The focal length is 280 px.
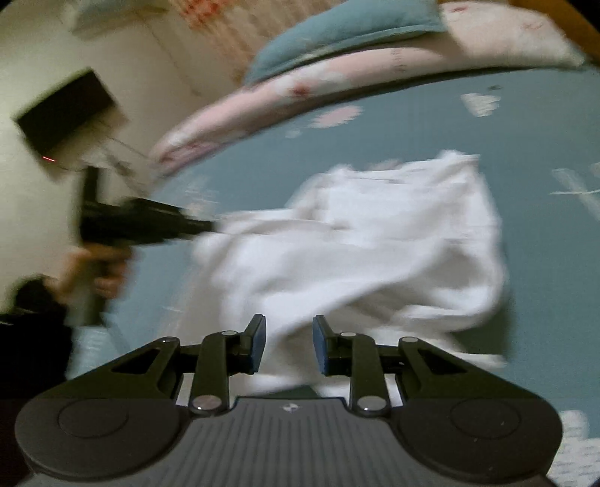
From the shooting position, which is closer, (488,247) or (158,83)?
(488,247)

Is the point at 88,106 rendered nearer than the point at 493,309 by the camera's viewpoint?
No

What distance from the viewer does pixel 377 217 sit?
33.4 cm

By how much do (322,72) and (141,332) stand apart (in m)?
0.830

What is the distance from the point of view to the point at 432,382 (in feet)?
0.198

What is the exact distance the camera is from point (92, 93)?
52.35 inches

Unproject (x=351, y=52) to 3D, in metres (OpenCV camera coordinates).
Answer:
(0.175, -0.604, 0.645)

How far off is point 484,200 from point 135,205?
1.315ft

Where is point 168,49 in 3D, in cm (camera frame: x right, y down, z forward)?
(-116.9, -198.4, 191.0)

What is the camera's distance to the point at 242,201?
1.976 ft

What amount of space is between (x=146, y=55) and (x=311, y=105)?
81.25 inches

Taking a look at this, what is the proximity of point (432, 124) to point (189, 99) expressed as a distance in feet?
7.991

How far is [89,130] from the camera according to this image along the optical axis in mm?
1440

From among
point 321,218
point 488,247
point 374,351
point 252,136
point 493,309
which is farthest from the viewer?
point 252,136

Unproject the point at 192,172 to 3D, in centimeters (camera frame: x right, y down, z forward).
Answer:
(-41.9, -36.0, 108.5)

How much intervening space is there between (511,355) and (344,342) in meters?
0.180

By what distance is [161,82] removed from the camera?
1.900 metres

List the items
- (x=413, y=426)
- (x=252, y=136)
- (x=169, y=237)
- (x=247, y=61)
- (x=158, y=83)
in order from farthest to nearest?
(x=247, y=61)
(x=158, y=83)
(x=252, y=136)
(x=169, y=237)
(x=413, y=426)

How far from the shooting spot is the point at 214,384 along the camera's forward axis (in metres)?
0.063

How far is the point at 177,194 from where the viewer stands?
97.3cm

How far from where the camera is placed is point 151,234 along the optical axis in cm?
29.1

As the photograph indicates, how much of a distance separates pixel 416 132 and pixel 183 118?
2283 mm

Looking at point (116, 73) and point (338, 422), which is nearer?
point (338, 422)
